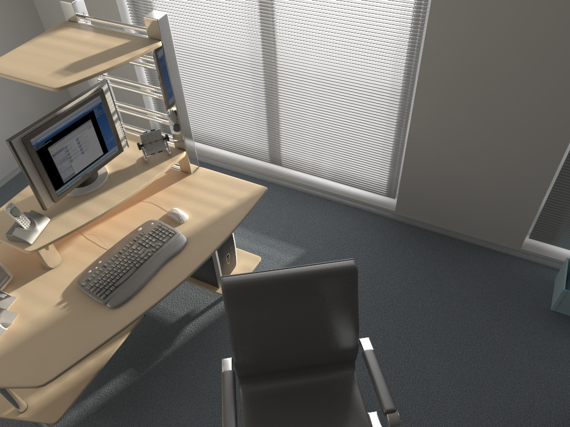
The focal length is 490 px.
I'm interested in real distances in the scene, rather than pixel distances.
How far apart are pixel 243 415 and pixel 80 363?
922mm

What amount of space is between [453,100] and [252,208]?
3.96ft

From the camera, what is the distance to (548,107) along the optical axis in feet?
7.90

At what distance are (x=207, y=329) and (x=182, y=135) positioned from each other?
3.60 feet

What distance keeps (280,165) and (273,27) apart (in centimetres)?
104

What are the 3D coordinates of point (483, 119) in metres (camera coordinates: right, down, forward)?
(1.05, -0.50, 2.60)

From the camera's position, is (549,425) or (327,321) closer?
(327,321)

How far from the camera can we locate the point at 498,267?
3.02 m

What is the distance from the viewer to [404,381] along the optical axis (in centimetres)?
253

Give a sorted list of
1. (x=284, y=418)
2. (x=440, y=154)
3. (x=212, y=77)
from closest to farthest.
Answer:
(x=284, y=418), (x=440, y=154), (x=212, y=77)

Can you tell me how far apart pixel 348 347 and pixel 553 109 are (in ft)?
5.12

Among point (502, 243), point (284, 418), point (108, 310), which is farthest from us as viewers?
point (502, 243)

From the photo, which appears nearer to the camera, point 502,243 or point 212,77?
point 502,243

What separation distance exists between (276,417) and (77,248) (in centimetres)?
117

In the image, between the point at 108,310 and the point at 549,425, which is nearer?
the point at 108,310

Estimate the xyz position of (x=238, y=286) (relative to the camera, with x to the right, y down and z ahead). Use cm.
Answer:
(-16, 25, 171)

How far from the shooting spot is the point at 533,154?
261 cm

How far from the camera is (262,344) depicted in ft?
5.99

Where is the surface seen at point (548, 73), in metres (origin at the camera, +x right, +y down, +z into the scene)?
(1.23, -0.65, 2.31)

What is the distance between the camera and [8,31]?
11.3 ft

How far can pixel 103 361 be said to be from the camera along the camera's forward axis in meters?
2.36

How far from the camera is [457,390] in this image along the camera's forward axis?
2484 mm

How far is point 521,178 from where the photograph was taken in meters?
2.73
